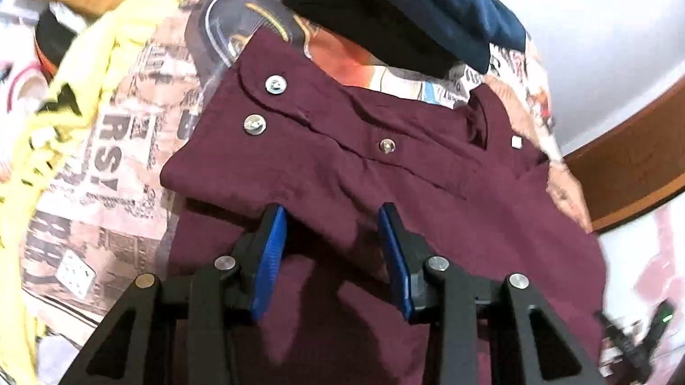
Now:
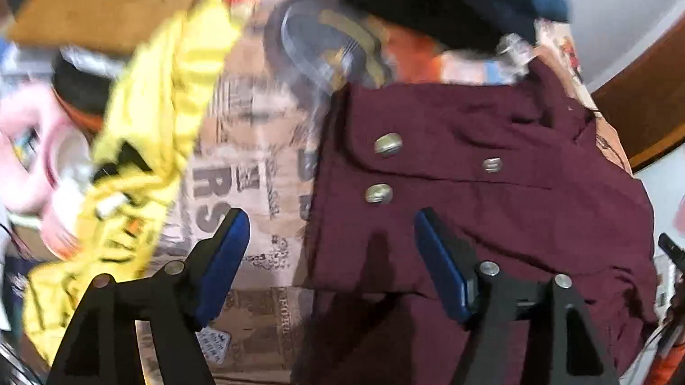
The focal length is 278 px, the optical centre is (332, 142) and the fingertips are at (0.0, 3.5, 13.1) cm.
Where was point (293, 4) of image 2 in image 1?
out of view
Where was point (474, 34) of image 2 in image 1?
[415, 53]
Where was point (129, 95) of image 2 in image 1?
[80, 48]
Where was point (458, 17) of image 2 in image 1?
[400, 33]
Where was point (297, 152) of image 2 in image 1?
[182, 112]
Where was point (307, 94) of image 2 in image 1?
[208, 65]
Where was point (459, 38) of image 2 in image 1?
[400, 55]
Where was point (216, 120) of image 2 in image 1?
[133, 76]
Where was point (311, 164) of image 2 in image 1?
[191, 125]
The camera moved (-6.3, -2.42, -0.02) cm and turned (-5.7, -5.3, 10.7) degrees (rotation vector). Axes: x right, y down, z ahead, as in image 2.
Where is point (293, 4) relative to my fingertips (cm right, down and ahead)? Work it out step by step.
Match in image 1: out of view, so can't triangulate
Depth ≈ 18.5 cm
Right of the camera ≈ -2.9 cm
Down from the camera ≈ -10.1 cm
From the fingertips = (right, down, depth) − fingertips = (-2.9, -10.1, 18.5) − (0.0, 3.5, 13.1) = (-2.9, -13.6, 5.4) cm
Would closing now pinch that exact spot? no
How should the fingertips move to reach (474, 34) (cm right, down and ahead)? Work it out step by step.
Match in image 1: (415, 53)
Lens distortion: too large to triangulate
Depth ≈ 26.3 cm
Right of the camera ≈ 15.9 cm
Down from the camera ≈ -12.0 cm
From the fingertips = (right, down, depth) − fingertips = (15.9, -12.0, 26.3) − (0.0, 3.5, 13.1) = (15.9, -15.5, 13.2) cm
Would closing now pinch that exact spot? no
